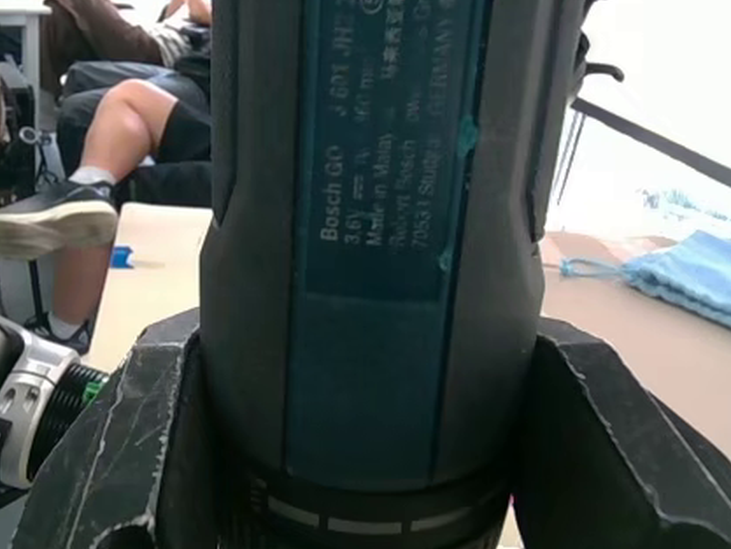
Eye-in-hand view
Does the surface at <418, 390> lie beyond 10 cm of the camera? no
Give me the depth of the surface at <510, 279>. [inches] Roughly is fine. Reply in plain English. The camera is separated from the surface at <510, 279> by 3 in.
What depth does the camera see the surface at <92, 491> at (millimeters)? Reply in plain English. In this image, the depth of the surface at <92, 491> is roughly 58 mm.
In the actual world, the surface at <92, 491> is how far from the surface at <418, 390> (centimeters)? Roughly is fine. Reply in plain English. The estimated distance from the surface at <418, 390> to the surface at <92, 491> is 3 cm.
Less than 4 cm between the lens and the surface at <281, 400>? no
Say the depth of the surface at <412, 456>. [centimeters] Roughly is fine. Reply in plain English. From the lens, the surface at <412, 456> is about 7 cm away.
